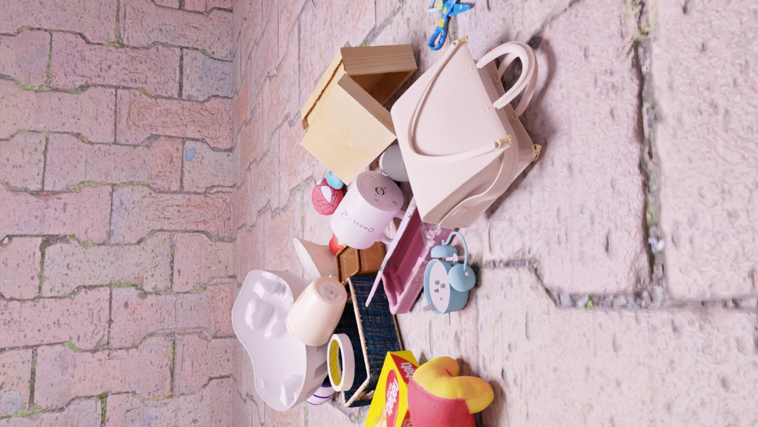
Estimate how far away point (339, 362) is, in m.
0.913
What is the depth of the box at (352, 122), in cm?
92.3
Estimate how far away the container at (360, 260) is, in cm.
98.6
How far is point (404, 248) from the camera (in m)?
0.764
